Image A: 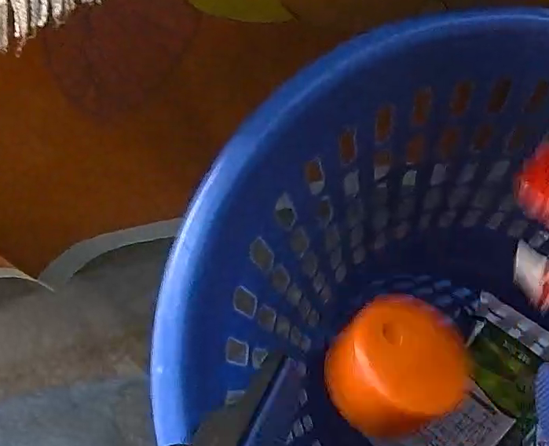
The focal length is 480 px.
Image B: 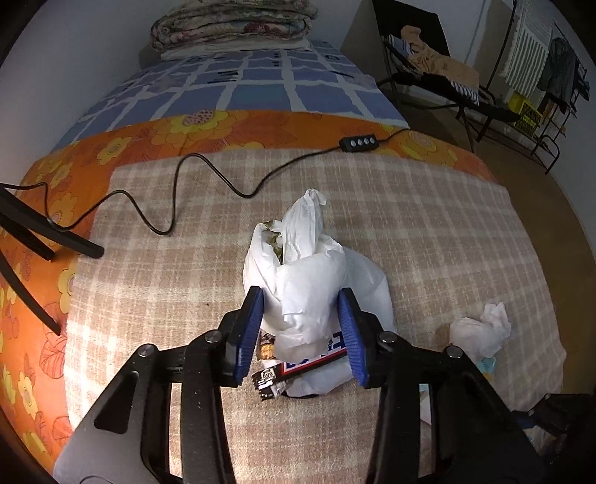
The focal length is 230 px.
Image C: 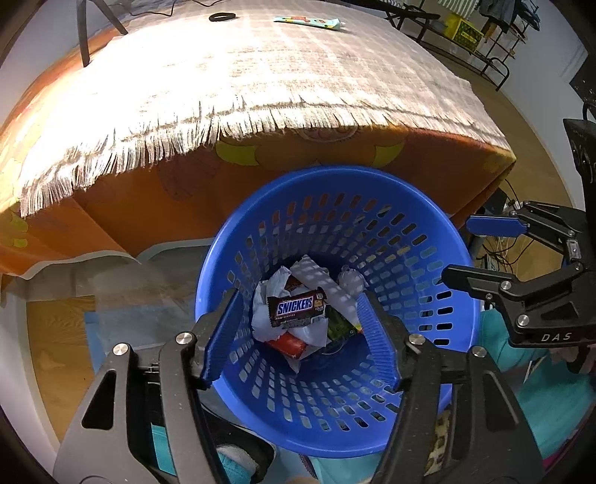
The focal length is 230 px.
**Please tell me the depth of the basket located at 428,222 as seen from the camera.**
21.0 centimeters

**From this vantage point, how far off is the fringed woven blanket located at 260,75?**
15.9 centimeters

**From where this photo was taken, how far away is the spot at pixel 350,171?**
19.6 centimeters

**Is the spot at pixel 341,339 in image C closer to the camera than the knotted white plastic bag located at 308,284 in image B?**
No

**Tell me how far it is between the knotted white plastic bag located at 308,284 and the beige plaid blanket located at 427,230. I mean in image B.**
18.2 centimeters

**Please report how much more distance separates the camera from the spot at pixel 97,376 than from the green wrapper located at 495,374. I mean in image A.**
9.8 centimeters

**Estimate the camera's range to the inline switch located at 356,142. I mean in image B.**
28.0 centimeters

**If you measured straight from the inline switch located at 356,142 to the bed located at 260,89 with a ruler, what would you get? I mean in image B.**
31.6 centimeters

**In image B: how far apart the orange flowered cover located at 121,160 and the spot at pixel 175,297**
25.2 centimeters

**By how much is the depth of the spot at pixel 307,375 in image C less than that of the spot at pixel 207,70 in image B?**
23.7 centimeters

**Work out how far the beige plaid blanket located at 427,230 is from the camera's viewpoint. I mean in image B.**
22.6 centimeters

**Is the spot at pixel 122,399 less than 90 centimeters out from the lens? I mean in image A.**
Yes

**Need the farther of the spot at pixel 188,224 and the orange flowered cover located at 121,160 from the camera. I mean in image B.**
The orange flowered cover located at 121,160

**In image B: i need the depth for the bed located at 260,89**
44.6 centimeters

